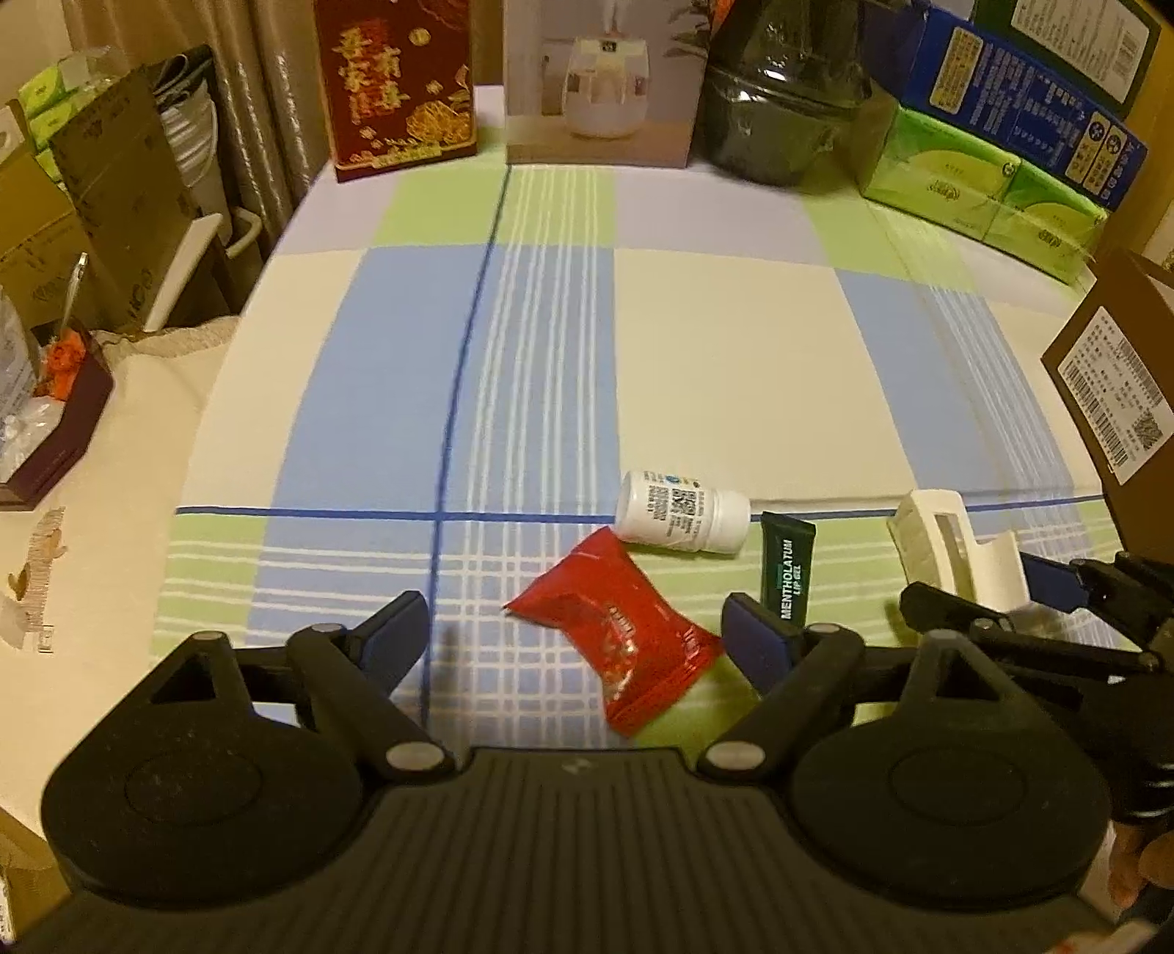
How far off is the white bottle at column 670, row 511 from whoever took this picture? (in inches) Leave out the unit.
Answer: 7.5
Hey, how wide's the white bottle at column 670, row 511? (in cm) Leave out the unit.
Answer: 2.6
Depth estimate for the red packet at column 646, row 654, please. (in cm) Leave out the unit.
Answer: 16.1
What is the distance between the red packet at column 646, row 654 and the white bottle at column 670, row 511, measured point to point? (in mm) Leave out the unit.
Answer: 52
